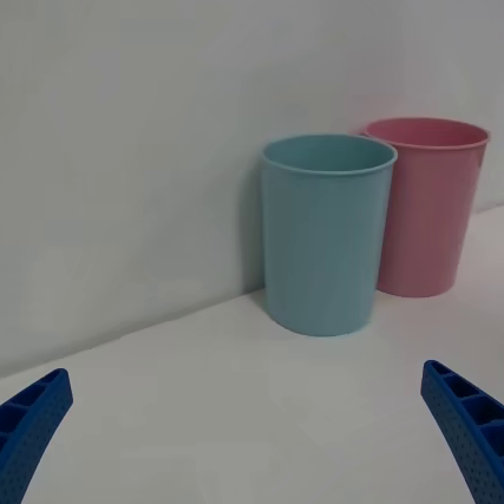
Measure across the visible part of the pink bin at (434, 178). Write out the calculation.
Actual size ≈ 26.3 cm
Opposite edges: (427, 118), (427, 295)
Apparent size = 295 - 118 = 177 px
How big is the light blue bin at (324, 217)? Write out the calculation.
Actual size ≈ 26.7 cm
Opposite edges: (329, 135), (329, 335)
Apparent size = 335 - 135 = 200 px
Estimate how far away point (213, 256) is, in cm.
64.0
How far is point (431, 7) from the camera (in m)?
0.65
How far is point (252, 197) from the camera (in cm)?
63.0
